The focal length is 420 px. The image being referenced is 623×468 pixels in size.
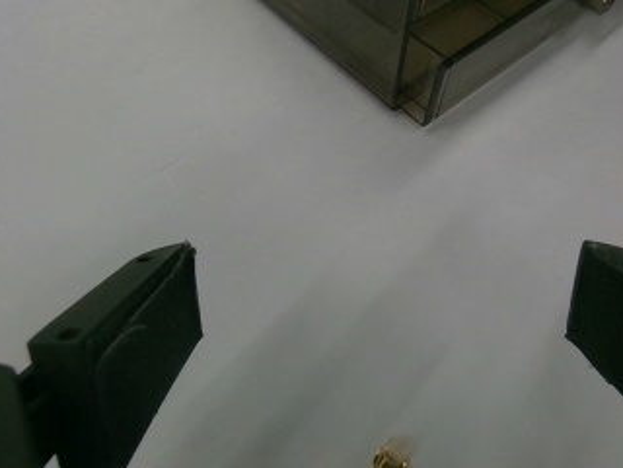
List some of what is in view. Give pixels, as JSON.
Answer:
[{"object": "smoky clear drawer box", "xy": [398, 49]}]

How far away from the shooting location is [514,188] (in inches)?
6.11

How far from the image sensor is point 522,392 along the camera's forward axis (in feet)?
0.401

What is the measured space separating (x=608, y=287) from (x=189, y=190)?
13.4cm

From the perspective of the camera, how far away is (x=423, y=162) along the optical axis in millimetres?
162

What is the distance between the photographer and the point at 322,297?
5.48 inches

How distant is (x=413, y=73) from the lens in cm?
15.5

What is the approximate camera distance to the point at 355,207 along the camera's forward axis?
0.154 metres

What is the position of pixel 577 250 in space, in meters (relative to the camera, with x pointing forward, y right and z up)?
(0.142, 0.094, -0.006)

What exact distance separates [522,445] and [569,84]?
151 mm

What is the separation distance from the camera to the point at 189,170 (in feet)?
0.540

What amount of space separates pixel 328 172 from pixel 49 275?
102 millimetres

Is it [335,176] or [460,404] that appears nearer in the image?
[460,404]

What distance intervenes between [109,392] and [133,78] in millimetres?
160

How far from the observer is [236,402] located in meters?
0.125

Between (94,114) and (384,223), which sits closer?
(384,223)

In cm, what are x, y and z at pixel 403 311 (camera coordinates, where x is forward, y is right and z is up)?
(13.6, 3.0, -2.5)
